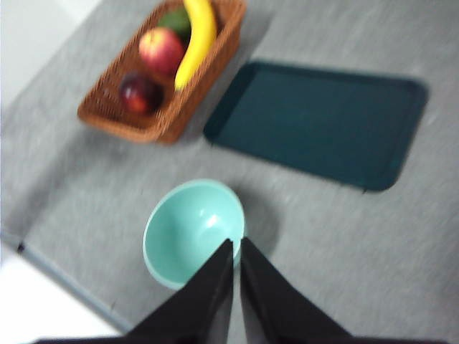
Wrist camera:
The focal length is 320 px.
Which is farther away in this picture, the red apple-like fruit at pixel (161, 50) or the teal bowl at pixel (192, 231)? Answer: I think the red apple-like fruit.
Which is farther away in this picture, the flat dark tray at pixel (319, 122) or the yellow banana at pixel (195, 39)? Answer: I think the yellow banana.
Can you tell how far the brown wicker basket at pixel (161, 124) is from the camera? Answer: 44 cm or so.
